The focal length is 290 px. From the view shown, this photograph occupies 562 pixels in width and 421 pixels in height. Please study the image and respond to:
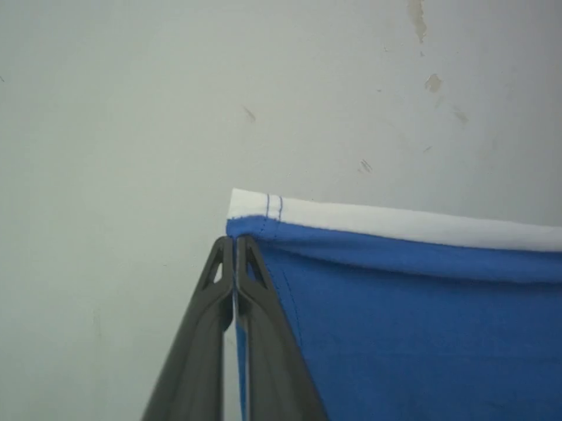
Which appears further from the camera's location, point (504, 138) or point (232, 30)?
point (504, 138)

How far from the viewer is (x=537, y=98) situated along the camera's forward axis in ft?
1.10

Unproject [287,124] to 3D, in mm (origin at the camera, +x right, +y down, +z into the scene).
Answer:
(6, -82, 280)

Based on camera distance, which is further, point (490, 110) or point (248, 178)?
point (490, 110)

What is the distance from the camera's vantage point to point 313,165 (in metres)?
0.29

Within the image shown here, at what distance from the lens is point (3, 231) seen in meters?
0.23

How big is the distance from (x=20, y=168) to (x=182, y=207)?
145 millimetres

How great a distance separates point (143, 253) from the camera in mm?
260

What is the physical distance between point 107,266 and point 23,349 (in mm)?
123

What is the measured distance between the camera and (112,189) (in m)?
0.25

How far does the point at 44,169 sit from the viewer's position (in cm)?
22.9

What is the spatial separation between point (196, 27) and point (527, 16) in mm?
369

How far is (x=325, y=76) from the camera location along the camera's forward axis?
0.28m

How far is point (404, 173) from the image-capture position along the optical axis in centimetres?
30.6

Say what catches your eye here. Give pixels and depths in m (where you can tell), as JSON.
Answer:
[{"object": "shorts", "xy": [427, 327]}, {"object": "wall", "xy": [45, 116], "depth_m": 0.212}]

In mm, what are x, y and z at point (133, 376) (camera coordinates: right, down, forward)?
(-149, 170, 281)

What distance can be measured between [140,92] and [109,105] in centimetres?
2.7

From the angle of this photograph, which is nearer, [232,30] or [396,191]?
[232,30]
